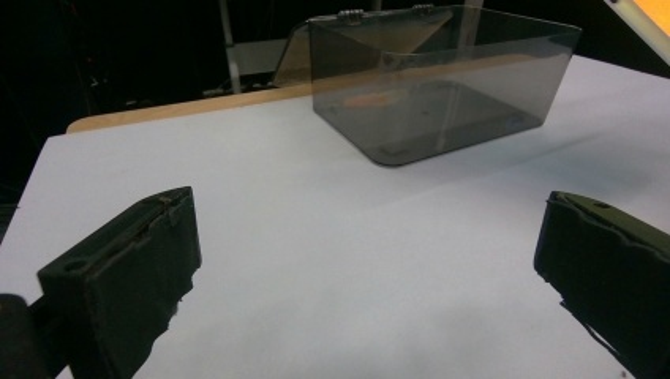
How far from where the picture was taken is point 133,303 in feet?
0.21

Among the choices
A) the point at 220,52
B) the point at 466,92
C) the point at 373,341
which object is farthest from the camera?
the point at 220,52

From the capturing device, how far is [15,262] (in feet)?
0.72

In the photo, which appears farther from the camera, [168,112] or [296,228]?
[168,112]

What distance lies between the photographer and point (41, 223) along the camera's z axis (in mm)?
249

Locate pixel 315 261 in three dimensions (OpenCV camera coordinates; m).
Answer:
(-0.013, 0.046, 0.220)

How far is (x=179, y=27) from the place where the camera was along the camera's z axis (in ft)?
5.06

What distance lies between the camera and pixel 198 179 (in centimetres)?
29.4

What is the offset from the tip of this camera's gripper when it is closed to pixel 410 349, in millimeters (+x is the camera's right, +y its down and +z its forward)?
(28, 73, 59)

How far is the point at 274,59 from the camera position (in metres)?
1.73

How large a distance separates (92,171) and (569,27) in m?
0.47

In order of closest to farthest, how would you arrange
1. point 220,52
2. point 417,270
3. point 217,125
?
point 417,270 < point 217,125 < point 220,52

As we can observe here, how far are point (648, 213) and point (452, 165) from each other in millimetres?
148

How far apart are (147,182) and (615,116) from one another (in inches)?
20.28

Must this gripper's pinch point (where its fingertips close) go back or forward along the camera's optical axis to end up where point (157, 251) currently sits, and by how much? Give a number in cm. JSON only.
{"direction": "back", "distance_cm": 4.2}

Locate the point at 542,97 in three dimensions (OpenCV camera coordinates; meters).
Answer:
(0.215, -0.096, 0.352)

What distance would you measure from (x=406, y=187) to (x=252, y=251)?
13.6 cm

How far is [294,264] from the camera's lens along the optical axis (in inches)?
8.59

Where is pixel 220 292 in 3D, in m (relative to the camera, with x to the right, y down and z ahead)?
(-0.067, 0.060, 0.200)

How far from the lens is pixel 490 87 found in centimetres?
30.7

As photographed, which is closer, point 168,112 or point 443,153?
point 443,153

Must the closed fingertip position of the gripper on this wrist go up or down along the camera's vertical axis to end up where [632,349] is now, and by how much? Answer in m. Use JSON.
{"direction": "down", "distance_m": 0.021}

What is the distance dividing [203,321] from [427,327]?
0.396 feet

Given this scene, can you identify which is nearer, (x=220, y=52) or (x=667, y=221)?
(x=667, y=221)

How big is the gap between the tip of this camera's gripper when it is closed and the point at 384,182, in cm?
18.2

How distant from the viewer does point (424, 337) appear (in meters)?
0.18

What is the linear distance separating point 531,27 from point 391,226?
0.30m
